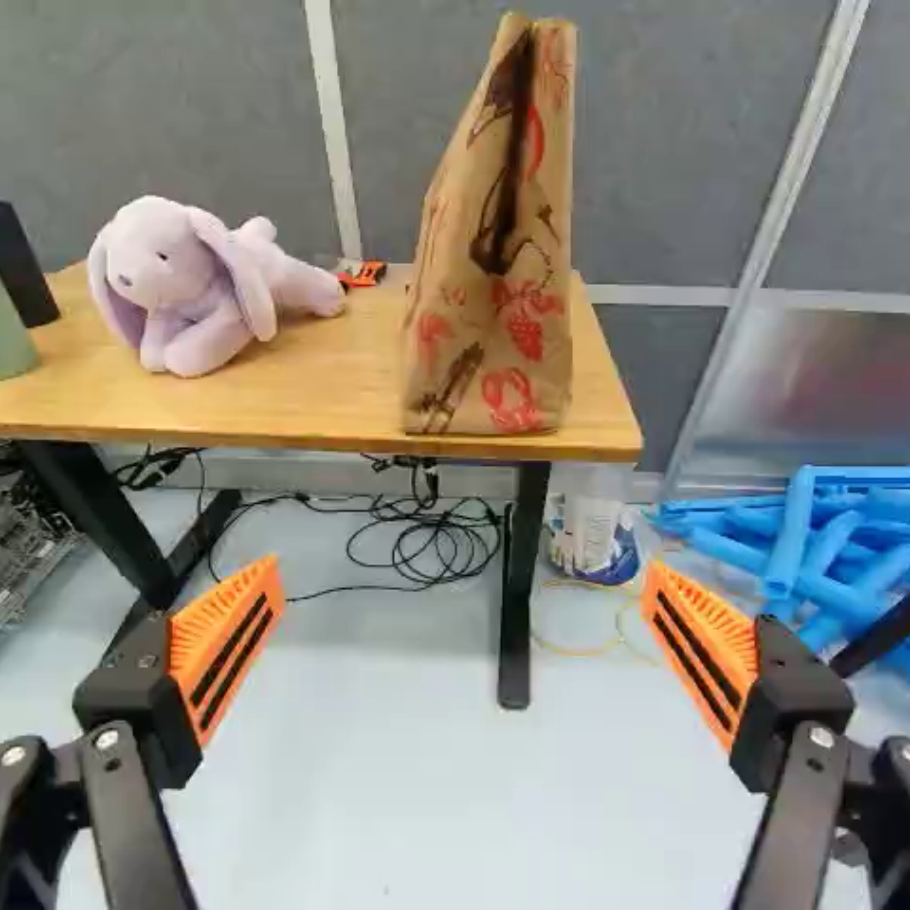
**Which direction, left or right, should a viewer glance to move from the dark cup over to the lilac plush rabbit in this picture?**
Right.

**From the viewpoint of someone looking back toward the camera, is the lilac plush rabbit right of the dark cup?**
No.

